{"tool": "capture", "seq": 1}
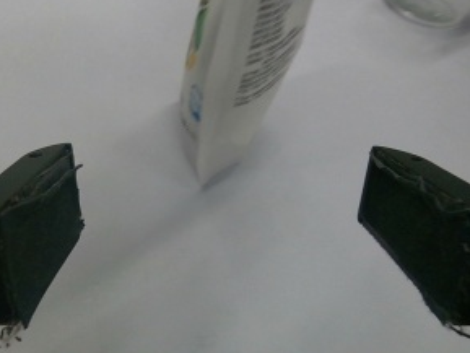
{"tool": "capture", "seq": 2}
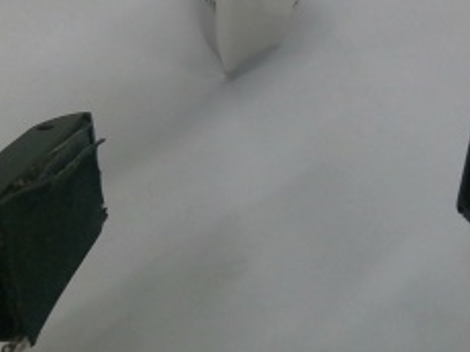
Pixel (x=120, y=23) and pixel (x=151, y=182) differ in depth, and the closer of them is pixel (x=151, y=182).
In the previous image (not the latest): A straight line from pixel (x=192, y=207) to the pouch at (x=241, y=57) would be 8 cm long.
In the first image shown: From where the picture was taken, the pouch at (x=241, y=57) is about 14 cm away.
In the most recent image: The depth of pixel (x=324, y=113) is 18 cm.
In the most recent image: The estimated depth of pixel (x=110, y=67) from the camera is 18 cm.
